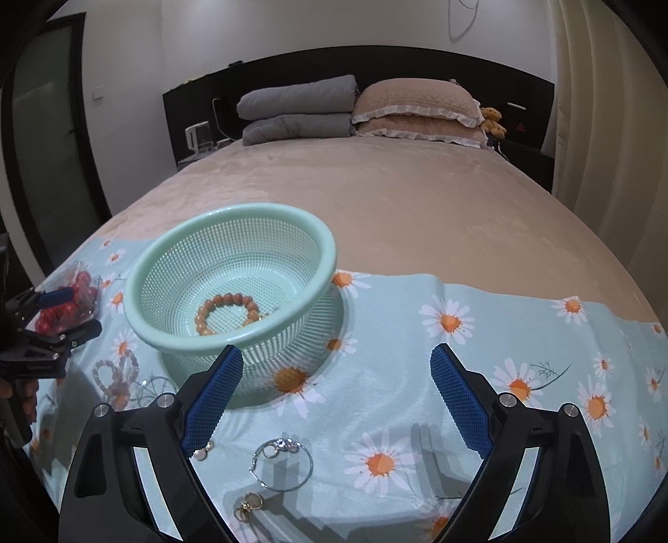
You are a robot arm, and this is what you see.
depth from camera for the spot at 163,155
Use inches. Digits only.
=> 66.6
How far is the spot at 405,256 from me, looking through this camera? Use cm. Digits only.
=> 32.2
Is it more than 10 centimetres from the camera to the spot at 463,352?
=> yep
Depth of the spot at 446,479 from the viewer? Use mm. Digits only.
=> 125
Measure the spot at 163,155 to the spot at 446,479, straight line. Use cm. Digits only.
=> 251.1
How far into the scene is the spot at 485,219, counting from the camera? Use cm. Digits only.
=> 39.6
